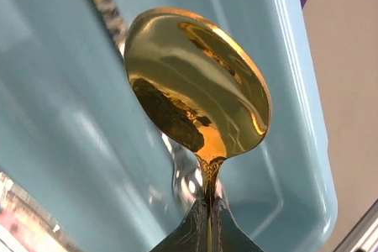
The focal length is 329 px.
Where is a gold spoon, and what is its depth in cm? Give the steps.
Pixel: (197, 85)
Endpoints: (143, 12), (247, 150)
Size in pixels = √((247 − 143)² + (150 − 12)²) = 173 px
True size ≈ 6.0 cm
Depth = focal length × true size / size in pixels = 329 × 6.0 / 173 = 11.4 cm
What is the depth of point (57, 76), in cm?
19.6
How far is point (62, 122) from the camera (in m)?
0.204
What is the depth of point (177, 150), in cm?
25.9
